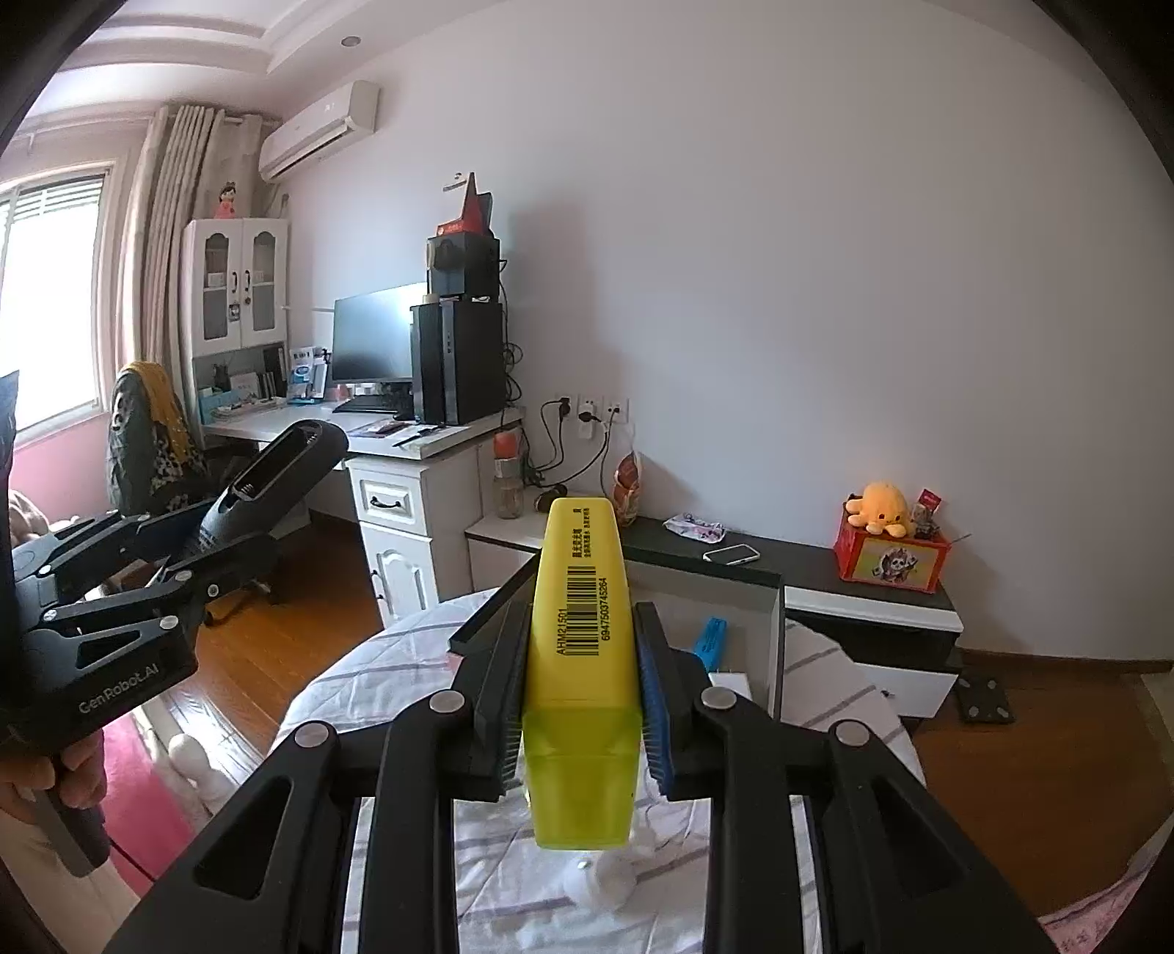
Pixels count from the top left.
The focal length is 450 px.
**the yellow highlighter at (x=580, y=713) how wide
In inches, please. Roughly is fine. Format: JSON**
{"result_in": 1}

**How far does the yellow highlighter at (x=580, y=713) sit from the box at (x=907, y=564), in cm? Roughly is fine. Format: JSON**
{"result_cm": 131}

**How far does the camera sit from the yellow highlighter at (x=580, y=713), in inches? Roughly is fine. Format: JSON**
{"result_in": 3}

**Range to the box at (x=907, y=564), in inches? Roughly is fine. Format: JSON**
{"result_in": 40}

